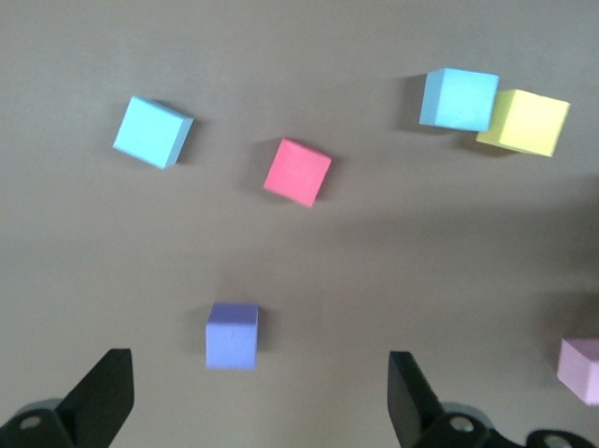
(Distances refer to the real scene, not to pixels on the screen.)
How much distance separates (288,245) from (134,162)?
0.726 feet

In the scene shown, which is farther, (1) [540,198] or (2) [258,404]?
(2) [258,404]

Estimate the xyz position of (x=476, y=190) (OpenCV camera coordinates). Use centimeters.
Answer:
(22.5, -4.3, 55.9)

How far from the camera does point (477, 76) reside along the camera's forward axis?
18.42 inches

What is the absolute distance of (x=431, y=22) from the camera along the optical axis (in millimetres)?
508

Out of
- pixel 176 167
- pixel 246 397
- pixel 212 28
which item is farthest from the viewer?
pixel 246 397

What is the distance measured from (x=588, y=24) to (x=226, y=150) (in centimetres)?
46.0

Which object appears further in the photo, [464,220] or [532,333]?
[532,333]

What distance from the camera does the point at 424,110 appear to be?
0.517m

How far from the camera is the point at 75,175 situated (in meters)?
0.534

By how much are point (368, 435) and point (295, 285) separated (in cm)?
25.6

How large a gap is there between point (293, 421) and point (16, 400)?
393 millimetres

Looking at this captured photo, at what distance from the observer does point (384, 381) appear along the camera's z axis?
2.032 ft

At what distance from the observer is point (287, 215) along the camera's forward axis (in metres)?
0.557

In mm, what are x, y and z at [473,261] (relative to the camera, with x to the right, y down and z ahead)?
(231, 49, 582)

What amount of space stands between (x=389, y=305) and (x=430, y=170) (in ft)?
0.612

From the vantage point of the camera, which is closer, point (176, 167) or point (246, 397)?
point (176, 167)

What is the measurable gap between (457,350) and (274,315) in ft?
0.850

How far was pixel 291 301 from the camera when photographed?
585 millimetres

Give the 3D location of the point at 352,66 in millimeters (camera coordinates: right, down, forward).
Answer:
(64, -189, 517)

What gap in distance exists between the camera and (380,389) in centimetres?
62.2

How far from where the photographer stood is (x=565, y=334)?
613mm

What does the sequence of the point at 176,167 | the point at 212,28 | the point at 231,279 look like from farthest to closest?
the point at 231,279 > the point at 176,167 > the point at 212,28
